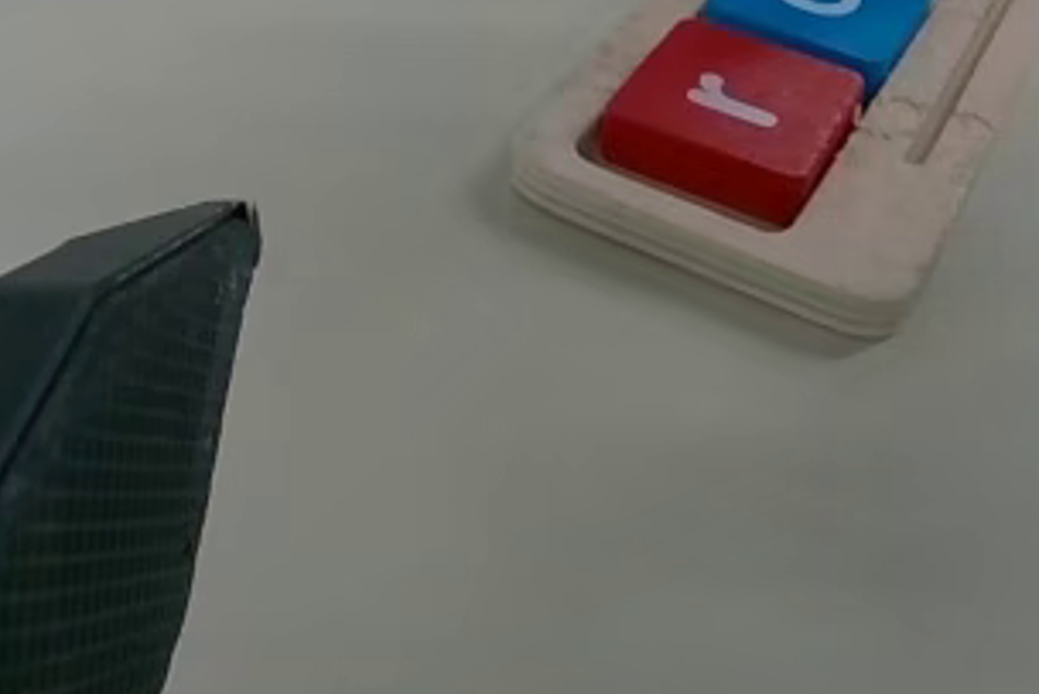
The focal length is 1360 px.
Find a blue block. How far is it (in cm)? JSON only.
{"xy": [849, 11], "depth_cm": 24.1}
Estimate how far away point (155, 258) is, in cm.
8.2
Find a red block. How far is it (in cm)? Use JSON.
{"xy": [729, 117], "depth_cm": 21.2}
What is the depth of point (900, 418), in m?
0.182
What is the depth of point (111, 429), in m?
0.074
